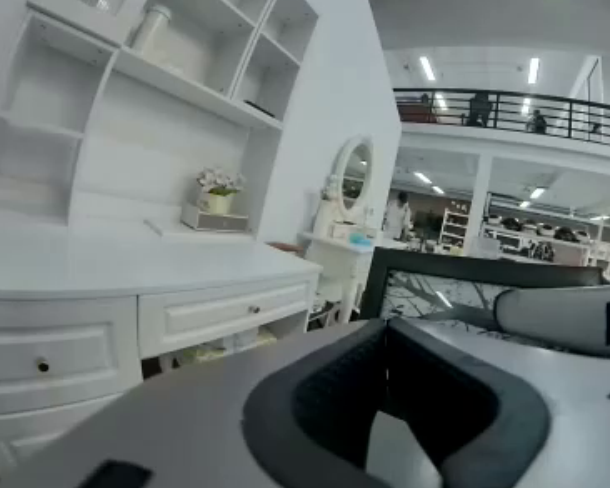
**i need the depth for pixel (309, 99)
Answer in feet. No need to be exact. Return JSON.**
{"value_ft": 5}

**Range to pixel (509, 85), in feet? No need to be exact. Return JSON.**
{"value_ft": 11}

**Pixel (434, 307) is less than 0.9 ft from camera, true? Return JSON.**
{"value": true}

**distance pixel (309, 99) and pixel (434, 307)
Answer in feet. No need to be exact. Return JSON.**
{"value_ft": 5}

